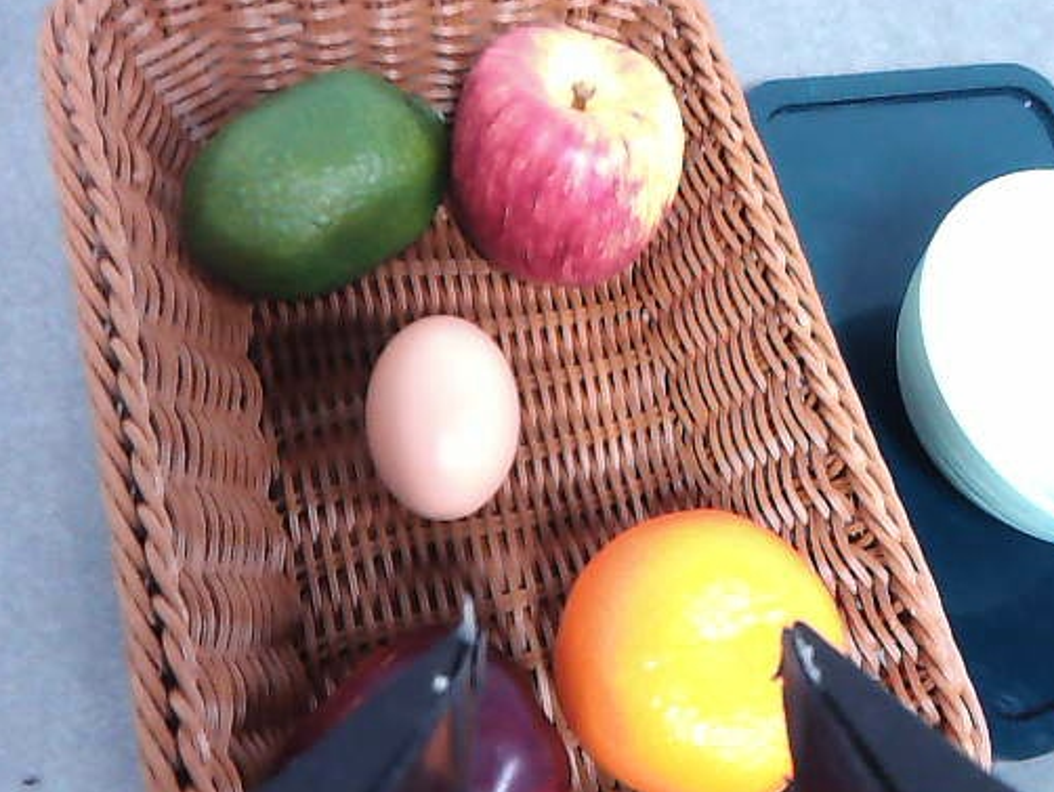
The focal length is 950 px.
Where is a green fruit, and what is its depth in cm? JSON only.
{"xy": [318, 183], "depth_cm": 26.1}
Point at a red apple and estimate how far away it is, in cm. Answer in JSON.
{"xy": [565, 133], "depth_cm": 26.6}
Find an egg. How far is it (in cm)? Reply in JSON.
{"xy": [439, 417], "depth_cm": 25.9}
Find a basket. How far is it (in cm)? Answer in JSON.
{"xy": [683, 383], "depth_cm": 32.2}
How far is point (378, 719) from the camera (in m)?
0.100
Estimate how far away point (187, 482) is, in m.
0.237
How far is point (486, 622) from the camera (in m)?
0.286
